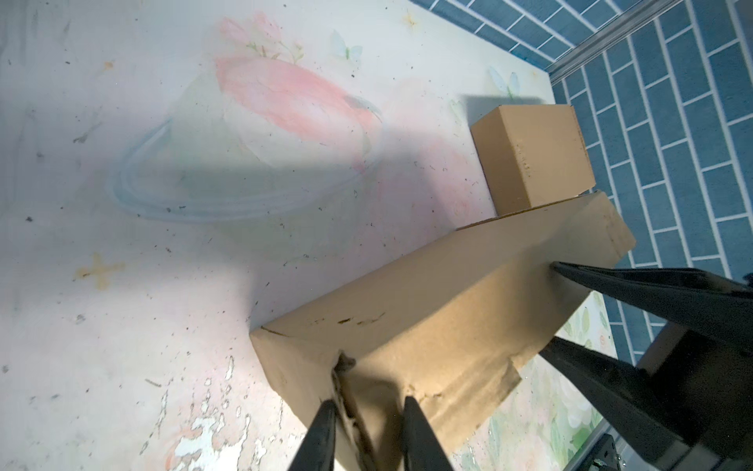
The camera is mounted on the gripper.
how much up/down does the arm need to go, in the end effector's frame, to face the cardboard at (435, 327) straight on
Up: 1.5cm
How far apart sideways are the gripper tips and the cardboard at (435, 327), and in what direction?
1) left: 2.9cm
2) right: 2.9cm
2
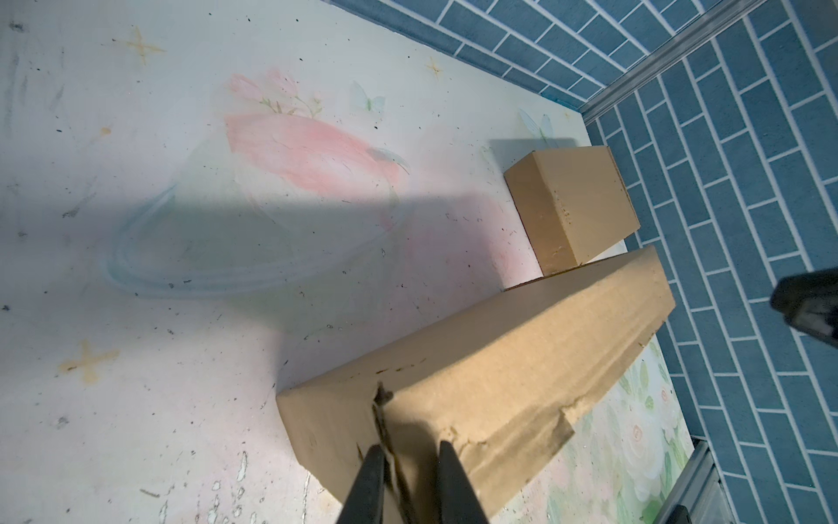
how much up/down does the arm need to go, in the end effector's frame, to face the cardboard at (493, 379) straight on
Up: 0.7cm
How far apart sideways are the gripper tips and the cardboard at (493, 379), and in what direction?
1) left: 3.4cm
2) right: 3.4cm
2
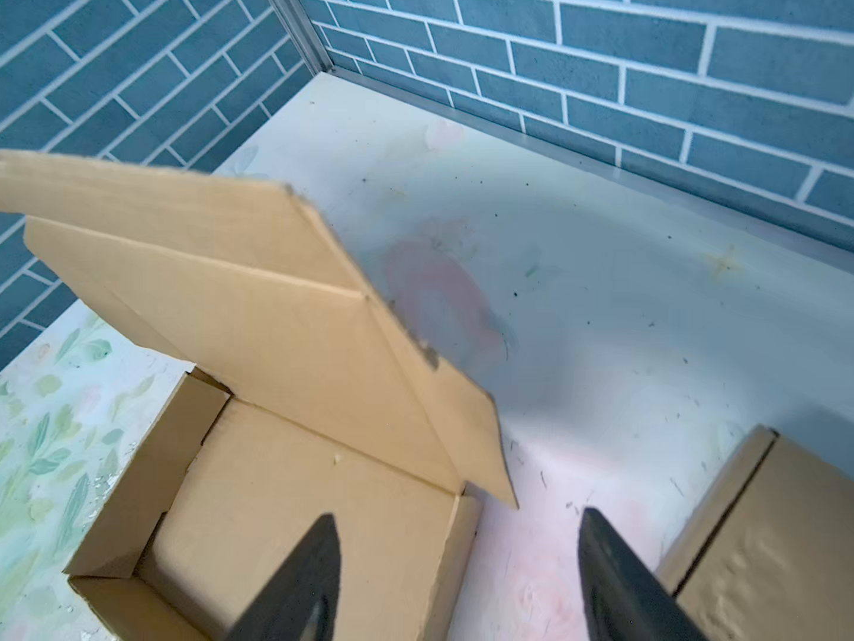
How far apart sideways are the gripper tips and the box at (266, 427), and in what direction?
1) left: 17.1cm
2) right: 17.1cm
1
